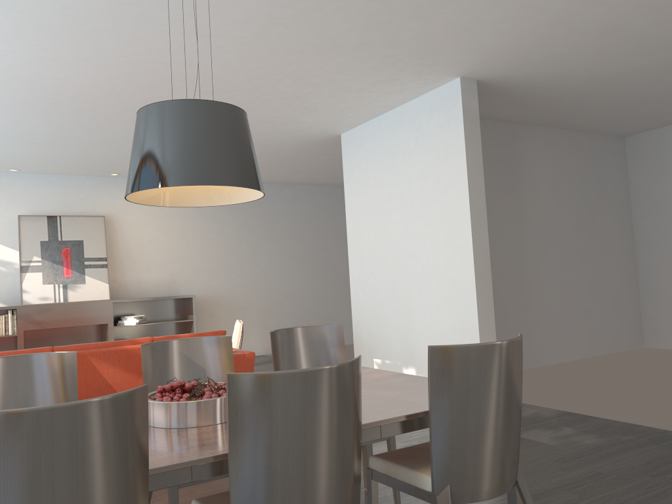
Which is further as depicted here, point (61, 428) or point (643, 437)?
point (643, 437)

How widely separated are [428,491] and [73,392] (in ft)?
5.49

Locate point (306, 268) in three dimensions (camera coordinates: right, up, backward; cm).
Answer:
(-56, -40, -1112)

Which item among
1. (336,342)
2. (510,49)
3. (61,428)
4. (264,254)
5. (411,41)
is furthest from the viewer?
(264,254)

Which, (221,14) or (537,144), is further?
(537,144)

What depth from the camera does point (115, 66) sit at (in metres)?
4.91

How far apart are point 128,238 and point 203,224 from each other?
1283 mm

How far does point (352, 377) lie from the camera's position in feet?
6.01

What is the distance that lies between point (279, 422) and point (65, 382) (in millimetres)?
1515

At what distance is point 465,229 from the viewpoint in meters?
5.65

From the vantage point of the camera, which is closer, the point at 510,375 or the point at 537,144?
the point at 510,375

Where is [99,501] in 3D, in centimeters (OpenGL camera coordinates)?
(-58, -63, -144)

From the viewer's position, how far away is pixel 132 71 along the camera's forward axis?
5.05 m

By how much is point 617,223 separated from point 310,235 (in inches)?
211

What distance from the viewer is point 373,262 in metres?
7.01

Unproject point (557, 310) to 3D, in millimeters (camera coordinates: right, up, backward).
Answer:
(2916, -840, -7663)

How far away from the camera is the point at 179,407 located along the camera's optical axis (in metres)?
2.15

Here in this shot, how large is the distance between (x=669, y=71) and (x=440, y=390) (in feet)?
17.5

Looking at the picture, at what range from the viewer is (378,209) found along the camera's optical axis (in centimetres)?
691

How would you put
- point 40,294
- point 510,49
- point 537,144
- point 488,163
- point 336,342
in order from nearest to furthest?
point 336,342
point 510,49
point 488,163
point 537,144
point 40,294

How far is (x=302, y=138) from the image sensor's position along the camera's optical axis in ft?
25.3

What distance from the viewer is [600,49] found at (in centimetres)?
518

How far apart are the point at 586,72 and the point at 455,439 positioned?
4.86 meters
